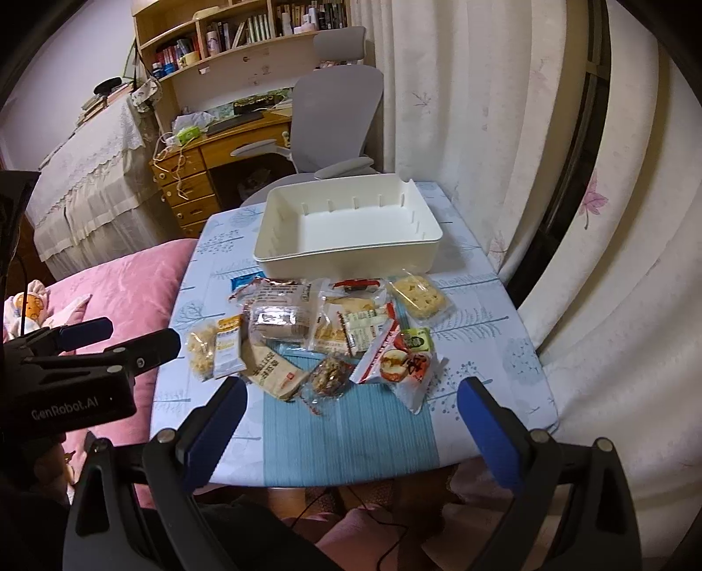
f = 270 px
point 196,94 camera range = 112.9 centimetres
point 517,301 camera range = 44.8 centimetres
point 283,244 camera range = 54.6 centimetres
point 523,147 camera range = 26.6 centimetres
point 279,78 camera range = 118.9 centimetres
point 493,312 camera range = 41.7 centimetres
